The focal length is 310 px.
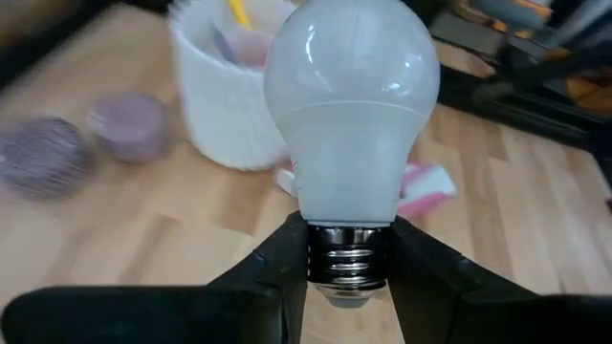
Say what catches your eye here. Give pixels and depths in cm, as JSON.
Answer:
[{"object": "white cup", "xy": [225, 96], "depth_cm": 23.5}, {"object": "lightbulb", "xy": [349, 114], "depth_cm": 9.1}]

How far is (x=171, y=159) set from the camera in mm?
296

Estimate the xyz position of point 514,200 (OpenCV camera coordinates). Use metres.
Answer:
(0.247, 0.030, 0.368)

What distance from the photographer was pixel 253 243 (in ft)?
0.87

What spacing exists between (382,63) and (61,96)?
352 millimetres

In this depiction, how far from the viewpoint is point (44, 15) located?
0.36 m

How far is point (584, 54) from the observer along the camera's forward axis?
371 mm

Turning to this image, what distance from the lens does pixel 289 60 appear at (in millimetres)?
93

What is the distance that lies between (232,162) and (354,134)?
221 millimetres

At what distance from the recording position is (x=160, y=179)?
28.1 cm

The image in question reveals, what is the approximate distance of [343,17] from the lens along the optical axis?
0.09m

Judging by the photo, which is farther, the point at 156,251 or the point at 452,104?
the point at 452,104

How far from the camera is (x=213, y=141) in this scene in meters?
0.28

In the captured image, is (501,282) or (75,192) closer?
(501,282)

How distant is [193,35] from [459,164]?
1.069ft

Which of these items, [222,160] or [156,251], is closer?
[156,251]

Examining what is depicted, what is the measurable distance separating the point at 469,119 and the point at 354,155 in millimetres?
416

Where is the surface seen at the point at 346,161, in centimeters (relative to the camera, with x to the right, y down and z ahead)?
(1.2, -0.4, 9.5)
